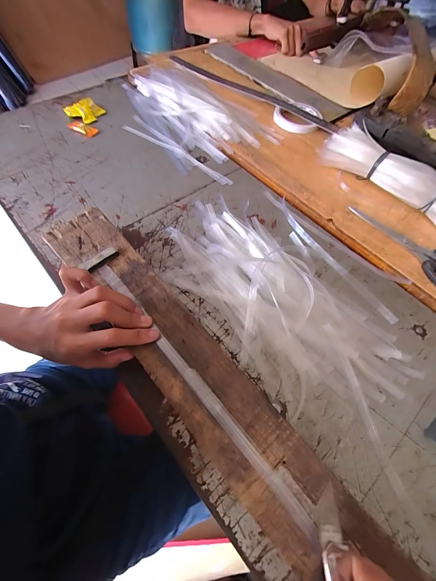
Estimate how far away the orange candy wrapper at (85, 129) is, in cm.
47.8
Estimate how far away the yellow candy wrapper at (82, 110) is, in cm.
50.4
